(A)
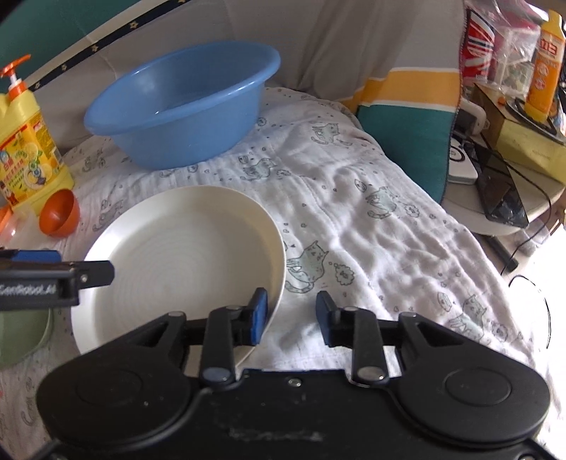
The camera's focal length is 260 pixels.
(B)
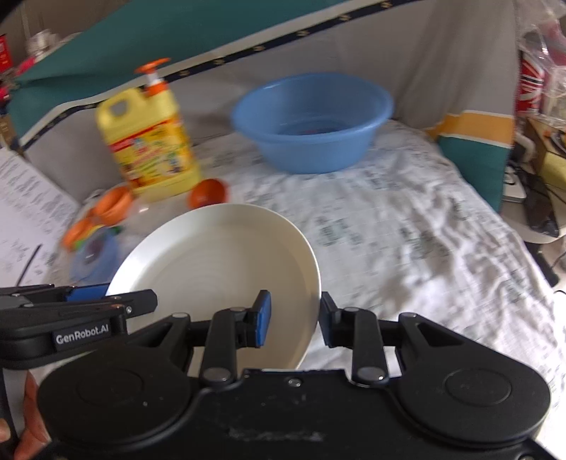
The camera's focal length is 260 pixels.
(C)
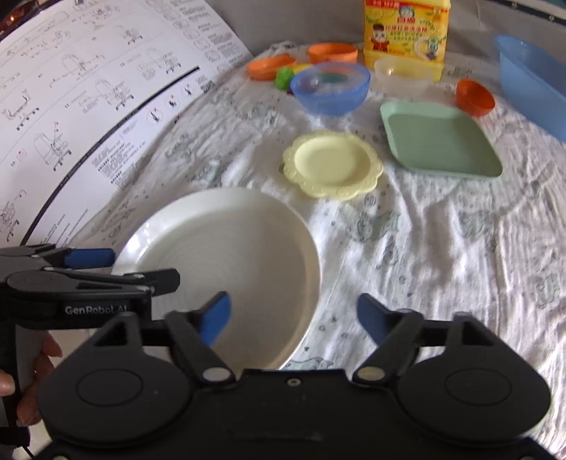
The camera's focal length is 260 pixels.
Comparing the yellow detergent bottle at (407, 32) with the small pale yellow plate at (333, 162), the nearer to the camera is the small pale yellow plate.
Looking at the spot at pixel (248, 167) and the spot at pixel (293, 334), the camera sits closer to the spot at pixel (293, 334).
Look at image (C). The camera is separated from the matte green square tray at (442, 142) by 26.7 centimetres.
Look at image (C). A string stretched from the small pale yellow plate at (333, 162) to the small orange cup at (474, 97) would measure 27.6 centimetres.
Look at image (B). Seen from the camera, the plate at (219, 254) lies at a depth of 19.2 centimetres.
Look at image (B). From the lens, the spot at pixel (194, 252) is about 19.8 centimetres away.
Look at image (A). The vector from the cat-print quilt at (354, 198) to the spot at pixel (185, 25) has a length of 40.2 centimetres.
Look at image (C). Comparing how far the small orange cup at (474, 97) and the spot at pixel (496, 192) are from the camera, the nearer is the spot at pixel (496, 192).
